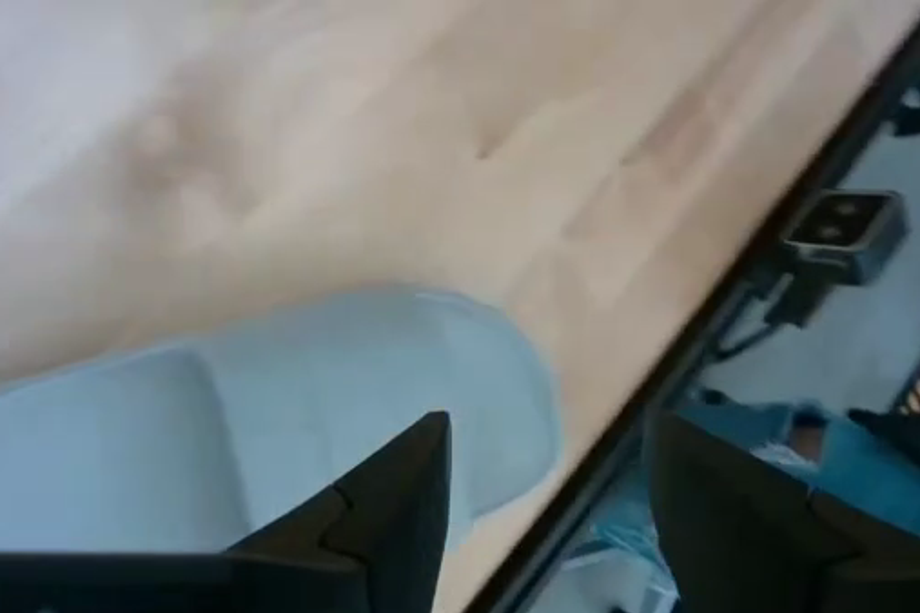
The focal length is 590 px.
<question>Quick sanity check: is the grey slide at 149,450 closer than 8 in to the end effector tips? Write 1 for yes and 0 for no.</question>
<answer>1</answer>
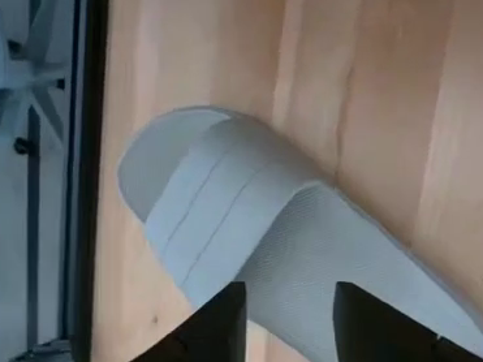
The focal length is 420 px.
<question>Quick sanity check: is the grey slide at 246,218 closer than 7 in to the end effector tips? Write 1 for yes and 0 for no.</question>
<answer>1</answer>
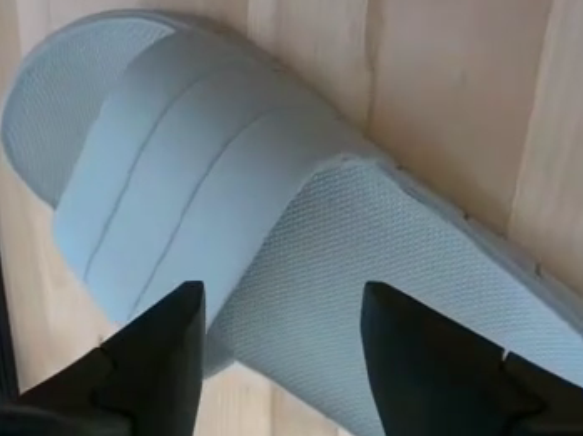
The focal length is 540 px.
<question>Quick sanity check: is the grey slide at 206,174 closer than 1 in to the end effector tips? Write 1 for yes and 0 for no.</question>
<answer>0</answer>
